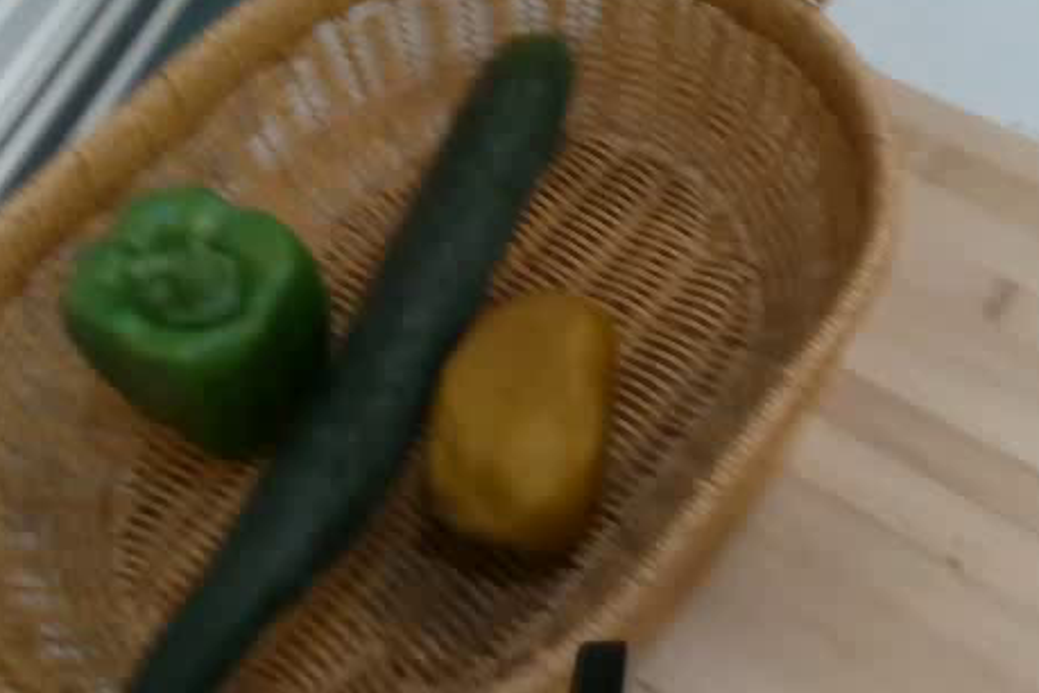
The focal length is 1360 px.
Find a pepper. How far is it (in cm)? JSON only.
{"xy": [195, 311], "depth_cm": 42.6}
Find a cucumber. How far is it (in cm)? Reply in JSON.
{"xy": [372, 397], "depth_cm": 42.5}
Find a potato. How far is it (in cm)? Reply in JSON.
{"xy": [521, 424], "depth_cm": 41.8}
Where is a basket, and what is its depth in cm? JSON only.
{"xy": [831, 329], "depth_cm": 40.7}
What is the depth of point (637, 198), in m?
0.527
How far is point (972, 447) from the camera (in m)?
0.470
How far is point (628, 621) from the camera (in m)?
0.371
